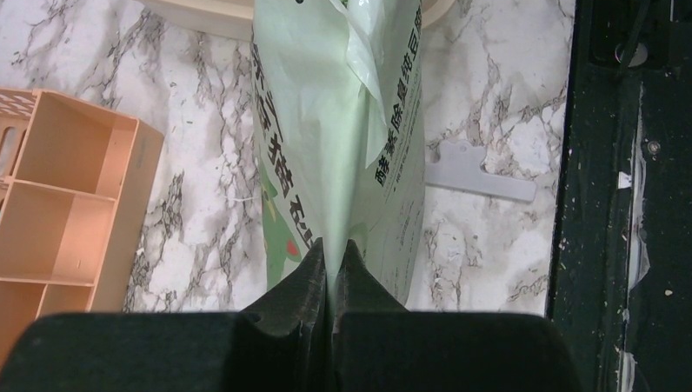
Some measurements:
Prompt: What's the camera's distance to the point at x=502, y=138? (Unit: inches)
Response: Its depth is about 14.6 in.

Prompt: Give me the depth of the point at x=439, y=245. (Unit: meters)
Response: Somewhere near 0.356 m.

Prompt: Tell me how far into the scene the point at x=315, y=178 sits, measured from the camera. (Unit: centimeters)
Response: It's roughly 12.6 cm from the lens.

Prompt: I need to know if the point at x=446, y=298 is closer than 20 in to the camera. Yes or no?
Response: Yes.

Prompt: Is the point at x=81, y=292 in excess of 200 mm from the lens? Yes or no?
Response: Yes.

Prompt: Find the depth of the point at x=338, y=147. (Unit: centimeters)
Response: Its depth is about 11.7 cm.

